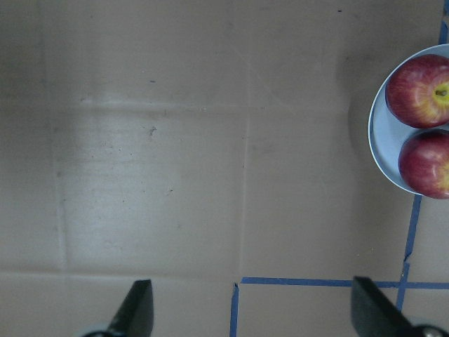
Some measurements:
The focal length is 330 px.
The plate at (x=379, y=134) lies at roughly 16.1 inches from the camera.
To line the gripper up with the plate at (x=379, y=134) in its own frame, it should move 7.1 inches right and 2.8 inches up.
